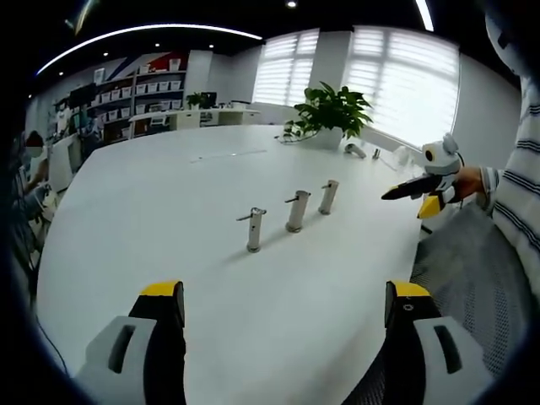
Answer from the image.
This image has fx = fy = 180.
range to the spot at pixel [238, 276]	19.3 centimetres.
range to the spot at pixel [150, 173]	36.7 centimetres.
range to the spot at pixel [199, 66]	349.6 centimetres.
range to the spot at pixel [213, 132]	84.7 centimetres.
range to the spot at pixel [320, 221]	31.6 centimetres.
range to the spot at pixel [264, 127]	115.6 centimetres.
the spot at pixel [145, 152] depth from viewpoint	49.9 centimetres.
